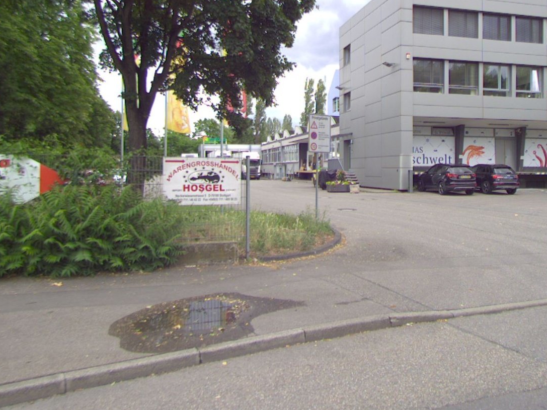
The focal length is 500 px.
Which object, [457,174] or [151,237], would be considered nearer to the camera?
[151,237]

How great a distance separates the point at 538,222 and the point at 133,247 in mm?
12319

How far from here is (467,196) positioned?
24845 millimetres

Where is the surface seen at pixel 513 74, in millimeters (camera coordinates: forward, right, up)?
(30660, 15477, 8074)

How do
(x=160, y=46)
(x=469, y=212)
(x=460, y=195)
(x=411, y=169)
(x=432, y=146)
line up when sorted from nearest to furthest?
(x=160, y=46), (x=469, y=212), (x=460, y=195), (x=411, y=169), (x=432, y=146)

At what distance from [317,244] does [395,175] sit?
21565 millimetres

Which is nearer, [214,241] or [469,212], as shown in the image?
[214,241]

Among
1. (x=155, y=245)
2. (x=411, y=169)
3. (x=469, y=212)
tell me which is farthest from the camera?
(x=411, y=169)

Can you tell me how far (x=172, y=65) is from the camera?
10.9m

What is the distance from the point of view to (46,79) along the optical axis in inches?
1175

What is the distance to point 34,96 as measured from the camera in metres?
29.9

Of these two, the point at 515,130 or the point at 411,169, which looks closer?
the point at 411,169

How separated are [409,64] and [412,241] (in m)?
20.6

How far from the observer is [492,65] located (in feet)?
103

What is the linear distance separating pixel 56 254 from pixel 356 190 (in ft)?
80.5

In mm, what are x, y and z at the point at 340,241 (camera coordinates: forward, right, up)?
(10619, 1431, -745)

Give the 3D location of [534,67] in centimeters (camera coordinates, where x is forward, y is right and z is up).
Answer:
(3104, 1707, 865)

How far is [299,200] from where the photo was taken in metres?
23.9

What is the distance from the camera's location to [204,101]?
9.66 m

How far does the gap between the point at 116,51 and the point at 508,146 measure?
1243 inches

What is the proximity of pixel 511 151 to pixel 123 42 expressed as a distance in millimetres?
31638

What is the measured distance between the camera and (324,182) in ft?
113

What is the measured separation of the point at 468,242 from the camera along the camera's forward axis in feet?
35.6
